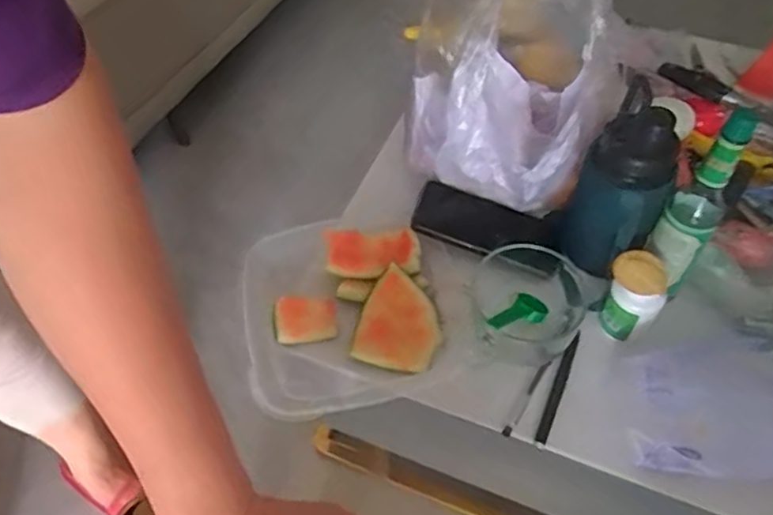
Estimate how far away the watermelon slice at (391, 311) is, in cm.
61.2
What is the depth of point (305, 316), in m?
0.611
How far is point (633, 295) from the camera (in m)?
0.576
